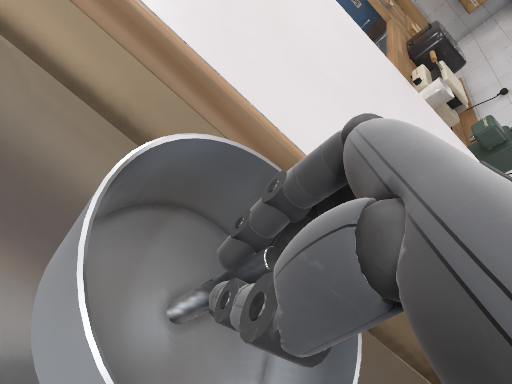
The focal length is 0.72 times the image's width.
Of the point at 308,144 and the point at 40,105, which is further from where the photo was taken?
the point at 40,105

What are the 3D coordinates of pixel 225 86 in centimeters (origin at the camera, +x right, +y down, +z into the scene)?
(-2.4, -8.3, 29.3)

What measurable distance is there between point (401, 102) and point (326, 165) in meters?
0.524

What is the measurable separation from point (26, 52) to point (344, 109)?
47.6cm

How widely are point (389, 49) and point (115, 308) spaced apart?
2.023m

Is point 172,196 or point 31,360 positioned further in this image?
point 31,360

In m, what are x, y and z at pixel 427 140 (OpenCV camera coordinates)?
(0.045, -0.014, 0.099)

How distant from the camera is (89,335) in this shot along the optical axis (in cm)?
11.7

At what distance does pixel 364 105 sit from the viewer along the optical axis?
1.572 ft

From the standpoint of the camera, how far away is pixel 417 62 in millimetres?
2001

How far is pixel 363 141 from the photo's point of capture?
0.371 feet

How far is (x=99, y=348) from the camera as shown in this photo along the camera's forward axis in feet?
0.385

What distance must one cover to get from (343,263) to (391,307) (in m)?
0.015

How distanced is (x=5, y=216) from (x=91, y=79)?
9.91 inches

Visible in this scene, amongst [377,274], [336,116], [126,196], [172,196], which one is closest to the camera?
[377,274]

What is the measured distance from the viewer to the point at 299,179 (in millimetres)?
151

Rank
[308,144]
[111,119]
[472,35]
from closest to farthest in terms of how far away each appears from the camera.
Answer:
[308,144] → [111,119] → [472,35]

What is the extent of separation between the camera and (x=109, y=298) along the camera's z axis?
0.198m

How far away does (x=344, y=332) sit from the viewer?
0.313ft

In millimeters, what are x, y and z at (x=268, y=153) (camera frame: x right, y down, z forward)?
(11, -33, 320)

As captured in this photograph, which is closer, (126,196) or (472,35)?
(126,196)

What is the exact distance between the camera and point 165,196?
240mm

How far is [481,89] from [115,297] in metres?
2.465
